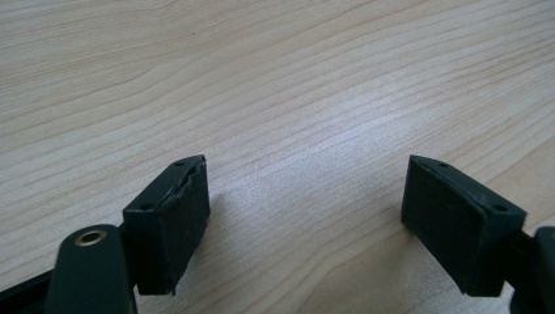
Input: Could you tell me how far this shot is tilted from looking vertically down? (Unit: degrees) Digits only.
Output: 29
